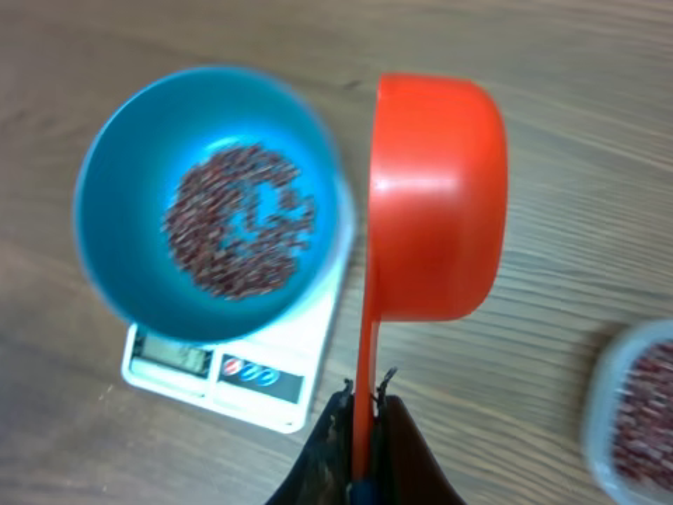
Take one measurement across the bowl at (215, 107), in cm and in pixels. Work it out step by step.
Actual size ≈ 16.4 cm
Edges: (75, 205), (338, 205)
Size in the image = 338 − 75 = 263 px
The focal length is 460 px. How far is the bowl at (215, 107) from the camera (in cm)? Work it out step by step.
Distance = focal length × actual size / size in the image = 460 × 16.4 / 263 = 28.7 cm
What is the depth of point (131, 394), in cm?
37.1
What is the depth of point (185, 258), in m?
0.325
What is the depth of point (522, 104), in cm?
35.6
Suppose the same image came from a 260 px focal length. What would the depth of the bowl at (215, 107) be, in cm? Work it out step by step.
Distance = focal length × actual size / size in the image = 260 × 16.4 / 263 = 16.2 cm
